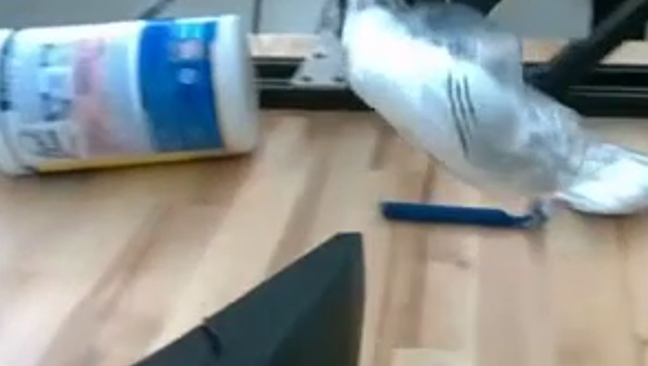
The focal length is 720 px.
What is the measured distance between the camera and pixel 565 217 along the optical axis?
1.551 feet

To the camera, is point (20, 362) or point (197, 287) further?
point (197, 287)

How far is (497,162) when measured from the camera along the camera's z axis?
0.20 meters

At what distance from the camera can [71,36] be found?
540 millimetres

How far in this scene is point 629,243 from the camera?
1.443 feet

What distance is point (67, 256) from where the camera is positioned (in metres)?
0.49

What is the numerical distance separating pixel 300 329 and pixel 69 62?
1.600 ft

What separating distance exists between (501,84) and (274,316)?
0.14 m

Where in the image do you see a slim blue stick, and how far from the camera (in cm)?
[457,214], 47.9 cm

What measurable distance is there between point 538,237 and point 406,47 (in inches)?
11.11

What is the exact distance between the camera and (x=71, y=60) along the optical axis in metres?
0.53

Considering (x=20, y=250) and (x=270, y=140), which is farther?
(x=270, y=140)

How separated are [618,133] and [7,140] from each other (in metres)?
0.46

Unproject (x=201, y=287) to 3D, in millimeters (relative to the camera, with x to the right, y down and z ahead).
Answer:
(-70, 62, 453)

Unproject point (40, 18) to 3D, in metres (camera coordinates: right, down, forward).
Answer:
(-1.222, -0.731, 3.366)

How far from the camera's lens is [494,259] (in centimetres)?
44.5

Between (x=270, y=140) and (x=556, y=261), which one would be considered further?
(x=270, y=140)

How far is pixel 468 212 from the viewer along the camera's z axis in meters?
0.48
